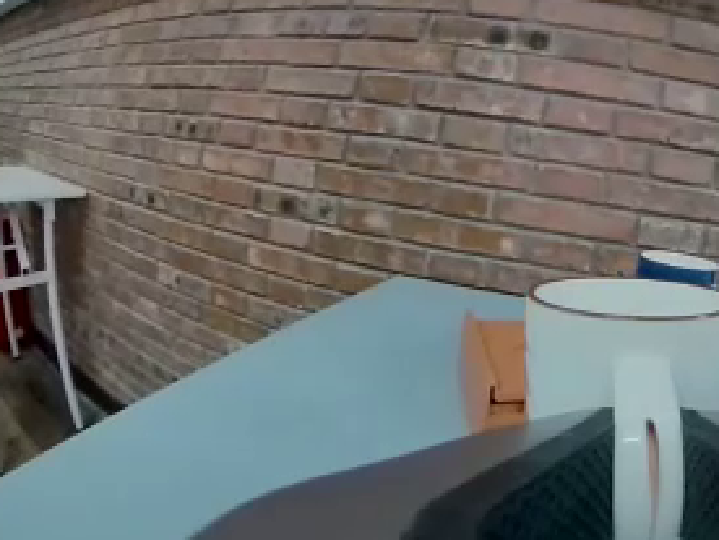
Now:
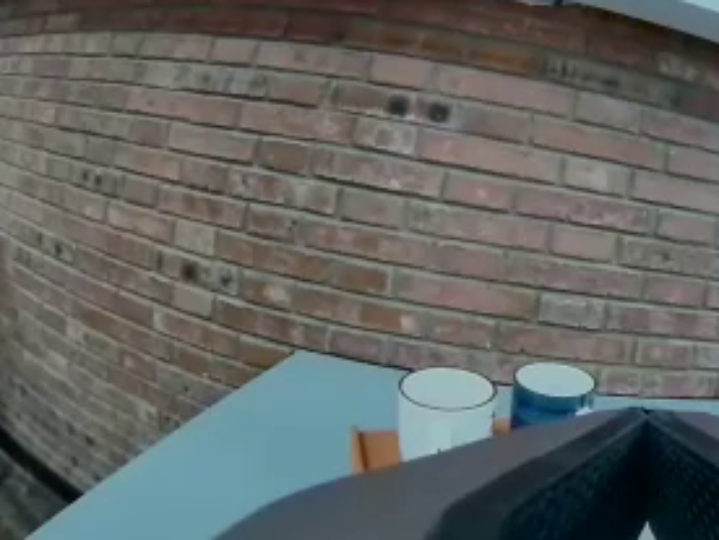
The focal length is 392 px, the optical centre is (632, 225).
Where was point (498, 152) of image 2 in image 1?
[598, 76]
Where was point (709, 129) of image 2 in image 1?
out of view
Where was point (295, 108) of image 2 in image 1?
[395, 43]
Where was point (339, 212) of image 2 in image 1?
[442, 139]
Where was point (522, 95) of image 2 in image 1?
[619, 21]
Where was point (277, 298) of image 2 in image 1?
[376, 225]
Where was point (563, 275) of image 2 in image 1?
[663, 198]
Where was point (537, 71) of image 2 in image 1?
out of view
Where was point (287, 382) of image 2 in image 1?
[387, 298]
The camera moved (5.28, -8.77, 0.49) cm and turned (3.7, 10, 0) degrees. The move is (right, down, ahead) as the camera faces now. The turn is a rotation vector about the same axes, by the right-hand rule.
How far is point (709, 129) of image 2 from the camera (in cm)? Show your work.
Same point in image 1: out of view, so can't triangulate
Estimated depth ≈ 71.0 cm
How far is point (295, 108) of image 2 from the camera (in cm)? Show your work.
Same point in image 1: (395, 43)
Lens distortion: too large to triangulate
Estimated depth ≈ 53.8 cm
